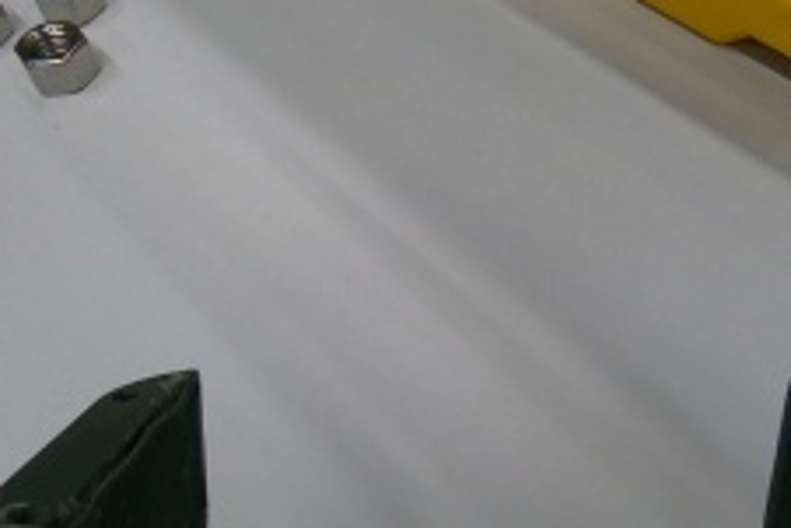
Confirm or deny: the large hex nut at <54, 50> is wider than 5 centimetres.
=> No
